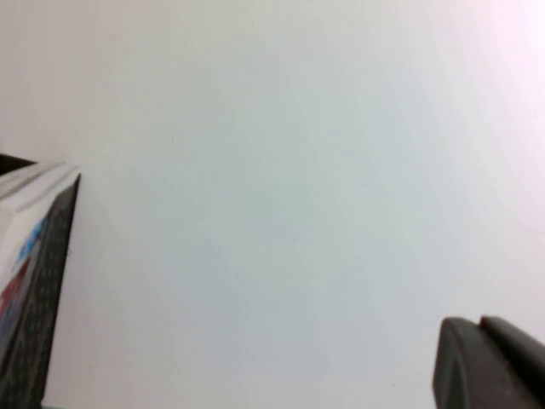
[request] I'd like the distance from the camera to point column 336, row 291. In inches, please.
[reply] Approx. 19.8 in
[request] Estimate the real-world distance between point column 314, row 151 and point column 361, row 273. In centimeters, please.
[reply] Approx. 12.8 cm
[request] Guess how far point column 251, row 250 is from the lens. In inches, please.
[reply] Approx. 19.0 in
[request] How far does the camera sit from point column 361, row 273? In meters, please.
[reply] Approx. 0.502 m
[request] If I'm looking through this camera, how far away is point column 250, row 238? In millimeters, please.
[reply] Approx. 481 mm
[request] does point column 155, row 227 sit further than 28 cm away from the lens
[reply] Yes
